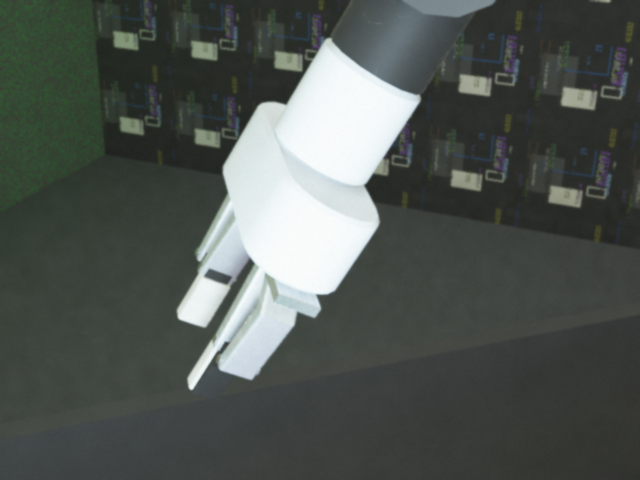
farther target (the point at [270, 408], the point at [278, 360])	the point at [278, 360]
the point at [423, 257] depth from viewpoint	3.2 m
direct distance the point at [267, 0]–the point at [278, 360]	1.5 m
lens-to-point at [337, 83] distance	0.4 m
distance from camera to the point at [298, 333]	2.8 m
